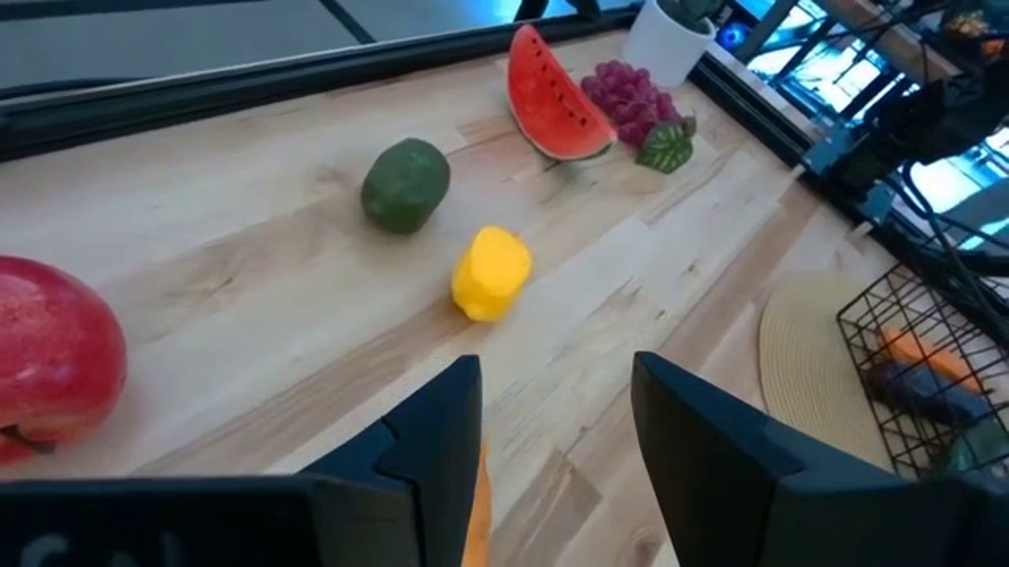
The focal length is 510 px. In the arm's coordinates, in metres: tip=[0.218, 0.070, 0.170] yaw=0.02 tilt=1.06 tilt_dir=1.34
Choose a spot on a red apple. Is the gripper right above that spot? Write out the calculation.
Red apple: at (60, 333)
Where the gripper would land: (377, 545)
Gap right in the image ≈ -0.139 m
Gap up in the image ≈ 0.050 m
Image right, in the arm's axes = (cos(yaw), sin(yaw)) = (cos(0.02), sin(0.02)) = (1.000, 0.020)
Image up, in the arm's axes = (-sin(yaw), cos(yaw)) = (-0.020, 1.000)
Move = gap right × image right + gap up × image up = -0.139 × (1.000, 0.020) + 0.050 × (-0.020, 1.000) = (-0.140, 0.047) m
Target = tip + move = (0.218, 0.070) + (-0.140, 0.047) = (0.078, 0.117) m
Distance to move = √((-0.140)² + 0.047²) = 0.148 m
Lined up (within 0.02 m)? 0.148 ≥ 0.02, so no
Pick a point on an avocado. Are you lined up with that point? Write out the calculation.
Avocado: at (404, 188)
Where the gripper would land: (377, 545)
Gap right in the image ≈ -0.024 m (measured parallel to the ground, though from here the point appears right of the landing spot)
Gap up in the image ≈ 0.200 m
Image right, in the arm's axes = (cos(yaw), sin(yaw)) = (cos(0.02), sin(0.02)) = (1.000, 0.020)
Image up, in the arm's axes = (-sin(yaw), cos(yaw)) = (-0.020, 1.000)
Move = gap right × image right + gap up × image up = -0.024 × (1.000, 0.020) + 0.200 × (-0.020, 1.000) = (-0.028, 0.200) m
Target = tip + move = (0.218, 0.070) + (-0.028, 0.200) = (0.190, 0.270) m
Distance to move = √((-0.028)² + 0.200²) = 0.202 m
Lined up (within 0.02 m)? 0.202 ≥ 0.02, so no
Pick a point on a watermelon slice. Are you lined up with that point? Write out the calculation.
Watermelon slice: at (565, 126)
Where the gripper would land: (377, 545)
Gap right in the image ≈ 0.100 m
Gap up in the image ≈ 0.329 m
Image right, in the arm's axes = (cos(yaw), sin(yaw)) = (cos(0.02), sin(0.02)) = (1.000, 0.020)
Image up, in the arm's axes = (-sin(yaw), cos(yaw)) = (-0.020, 1.000)
Move = gap right × image right + gap up × image up = 0.100 × (1.000, 0.020) + 0.329 × (-0.020, 1.000) = (0.093, 0.331) m
Target = tip + move = (0.218, 0.070) + (0.093, 0.331) = (0.311, 0.401) m
Distance to move = √(0.093² + 0.331²) = 0.344 m
Lined up (within 0.02 m)? 0.344 ≥ 0.02, so no
